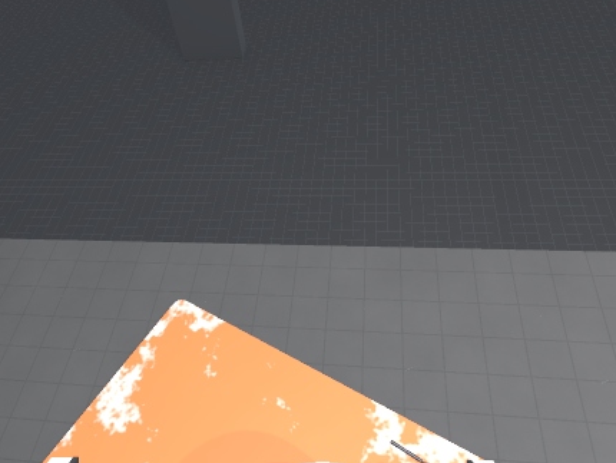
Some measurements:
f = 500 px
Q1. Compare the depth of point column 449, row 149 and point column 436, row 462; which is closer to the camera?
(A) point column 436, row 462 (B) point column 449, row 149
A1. A

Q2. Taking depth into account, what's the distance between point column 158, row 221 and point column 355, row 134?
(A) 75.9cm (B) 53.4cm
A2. A

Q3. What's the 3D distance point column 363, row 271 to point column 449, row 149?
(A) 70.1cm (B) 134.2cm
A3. B

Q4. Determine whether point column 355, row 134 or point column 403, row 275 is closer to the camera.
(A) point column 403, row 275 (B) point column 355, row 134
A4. A

